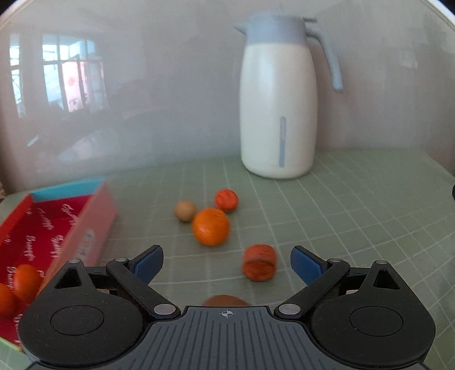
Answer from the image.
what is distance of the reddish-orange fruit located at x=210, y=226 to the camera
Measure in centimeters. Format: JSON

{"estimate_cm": 20.6}

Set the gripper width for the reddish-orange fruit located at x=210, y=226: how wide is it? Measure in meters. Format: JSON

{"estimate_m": 0.038}

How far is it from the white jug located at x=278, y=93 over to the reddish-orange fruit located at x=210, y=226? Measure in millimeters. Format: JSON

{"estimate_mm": 200}

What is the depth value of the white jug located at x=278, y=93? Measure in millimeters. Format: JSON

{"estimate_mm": 262}

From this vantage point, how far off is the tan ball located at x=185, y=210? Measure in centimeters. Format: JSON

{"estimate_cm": 24.9}

